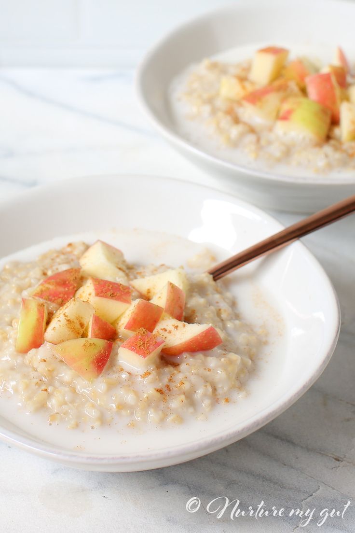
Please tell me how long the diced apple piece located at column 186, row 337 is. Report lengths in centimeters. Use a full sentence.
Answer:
Taking its longest dimension, the diced apple piece located at column 186, row 337 measures about 3 centimeters.
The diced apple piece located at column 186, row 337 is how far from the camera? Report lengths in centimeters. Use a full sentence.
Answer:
The camera is separated from the diced apple piece located at column 186, row 337 by 47 centimeters.
